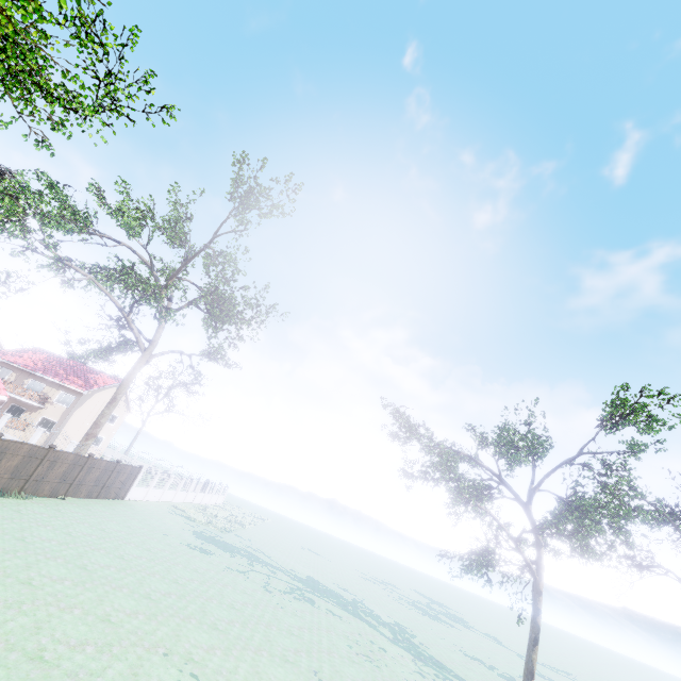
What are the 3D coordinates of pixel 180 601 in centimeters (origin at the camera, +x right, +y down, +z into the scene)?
(-576, 939, 1224)

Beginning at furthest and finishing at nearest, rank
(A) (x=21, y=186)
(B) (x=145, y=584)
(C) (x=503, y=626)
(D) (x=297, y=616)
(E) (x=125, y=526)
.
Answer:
(C) (x=503, y=626), (A) (x=21, y=186), (E) (x=125, y=526), (D) (x=297, y=616), (B) (x=145, y=584)

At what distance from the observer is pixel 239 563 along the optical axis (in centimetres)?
2077

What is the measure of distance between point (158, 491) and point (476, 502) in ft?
89.8

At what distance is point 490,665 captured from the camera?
21531 mm

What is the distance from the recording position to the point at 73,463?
1939 cm

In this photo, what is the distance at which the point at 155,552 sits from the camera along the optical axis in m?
16.5

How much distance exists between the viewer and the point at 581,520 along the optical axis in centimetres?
1744

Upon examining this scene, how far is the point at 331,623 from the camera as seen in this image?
16.6 meters

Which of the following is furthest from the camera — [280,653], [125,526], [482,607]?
[482,607]

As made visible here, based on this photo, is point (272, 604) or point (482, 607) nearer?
point (272, 604)

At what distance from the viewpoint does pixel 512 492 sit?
18625mm

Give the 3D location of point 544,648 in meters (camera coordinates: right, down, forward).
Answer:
(22.57, 34.12, 37.72)

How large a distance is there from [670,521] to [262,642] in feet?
113

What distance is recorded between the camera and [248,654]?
34.3 ft

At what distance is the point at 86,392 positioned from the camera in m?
38.8

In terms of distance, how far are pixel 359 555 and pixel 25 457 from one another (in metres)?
55.0

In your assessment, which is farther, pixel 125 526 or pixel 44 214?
pixel 44 214

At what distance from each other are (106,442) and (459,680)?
155 ft

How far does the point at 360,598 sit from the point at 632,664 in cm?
7276

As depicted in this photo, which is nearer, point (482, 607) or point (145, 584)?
point (145, 584)

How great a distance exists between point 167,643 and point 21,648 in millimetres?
3518

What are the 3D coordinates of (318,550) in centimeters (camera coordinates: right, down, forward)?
(-280, 2694, 4366)
